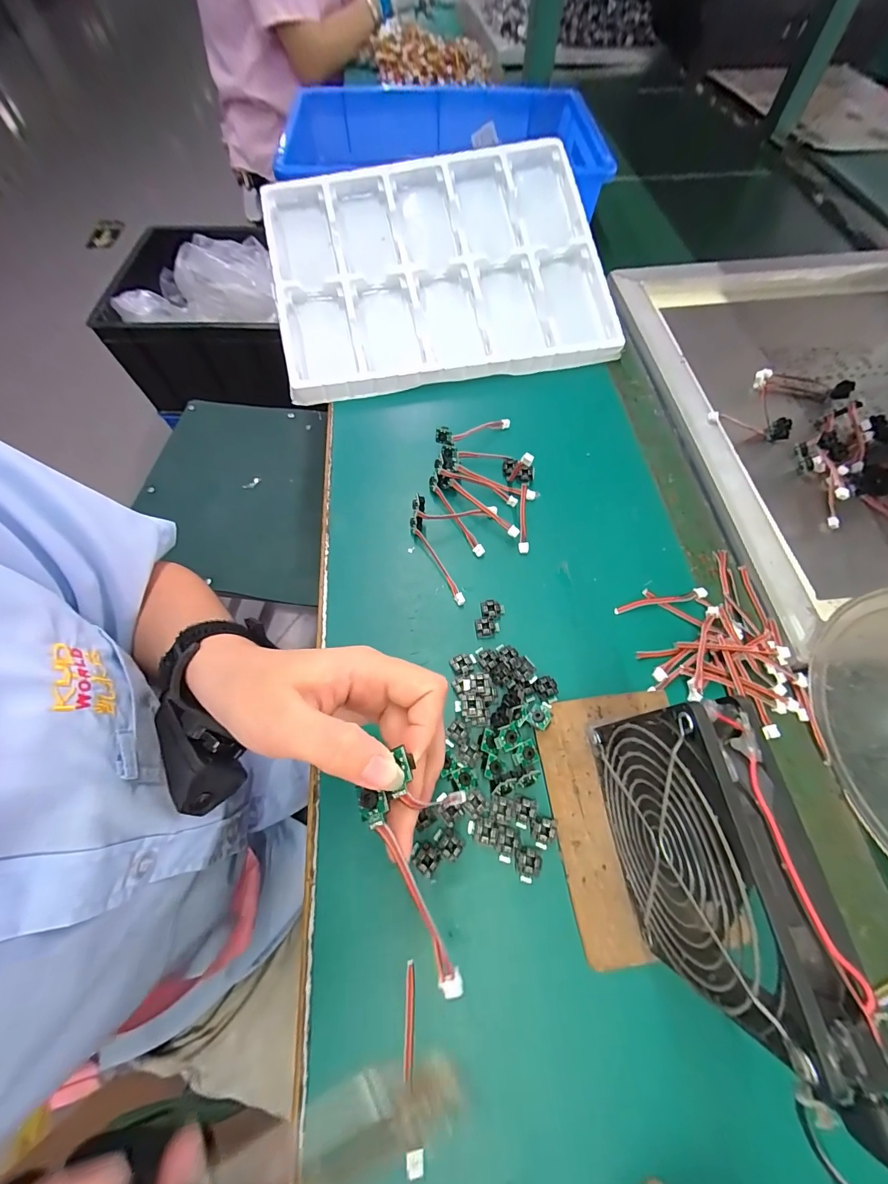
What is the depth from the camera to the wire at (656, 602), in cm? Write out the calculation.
Opposite edges: (614, 608), (706, 596)
Actual size across the line of sight ≈ 7.5 cm
Apparent size = √((706 − 614)² + (608 − 596)²) = 93 px
Focal length ≈ 400 px
Depth = focal length × actual size / apparent size = 400 × 7.5 / 93 = 32.3 cm
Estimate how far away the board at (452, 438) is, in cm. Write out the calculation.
Opposite edges: (435, 436), (509, 426)
Actual size across the line of sight ≈ 7.3 cm
Apparent size = √((509 − 435)² + (436 − 426)²) = 75 px
Depth = focal length × actual size / apparent size = 400 × 7.3 / 75 = 38.9 cm
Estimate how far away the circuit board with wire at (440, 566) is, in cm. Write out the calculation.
Opposite edges: (410, 519), (463, 606)
Actual size across the line of sight ≈ 8.3 cm
Apparent size = √((463 − 410)² + (606 − 519)²) = 102 px
Depth = focal length × actual size / apparent size = 400 × 8.3 / 102 = 32.5 cm
